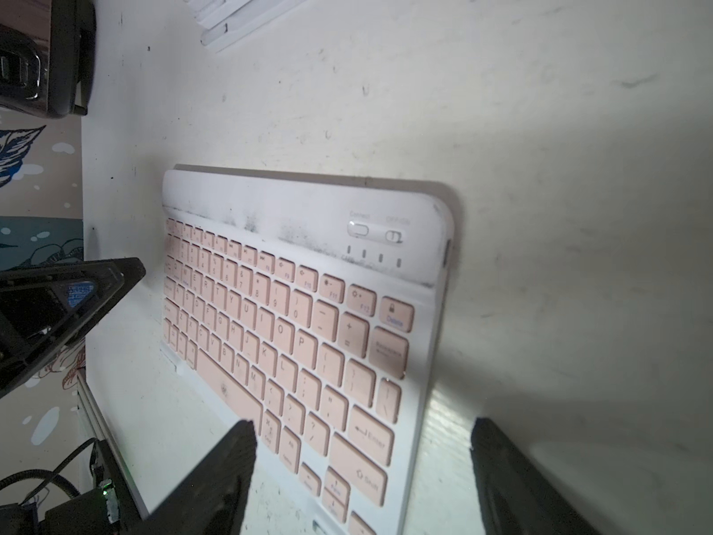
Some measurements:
depth of the spot at (443, 229)
I need it in cm. Approx. 9.9 centimetres
What is the depth value of the spot at (599, 79)? I need it in cm. Approx. 7.3 centimetres
distance from the spot at (443, 229) to the spot at (279, 429)? I need it in cm. Approx. 13.7 centimetres
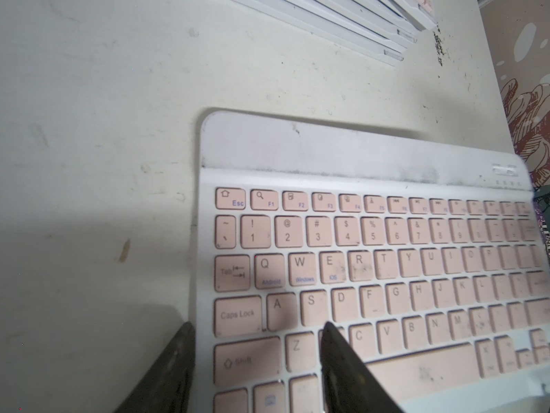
depth of the spot at (113, 208)
I need it in cm. Approx. 8.4 centimetres
What is the depth value of the spot at (209, 34)? I need it in cm. Approx. 12.0 centimetres
distance from the spot at (209, 34) to the spot at (151, 170)? I need it in cm. Approx. 7.8 centimetres
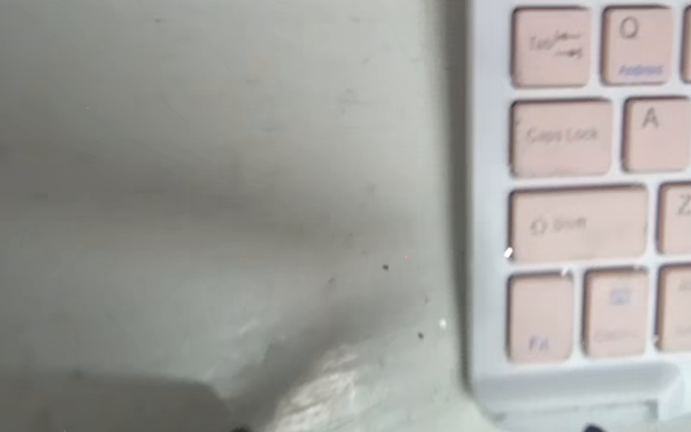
depth of the spot at (429, 64)
I need it in cm. Approx. 11.5 centimetres
What is the depth value of the spot at (32, 187)? I need it in cm. Approx. 8.5 centimetres
distance from the spot at (429, 64) to the spot at (32, 187)? I need it in cm. Approx. 6.9 centimetres
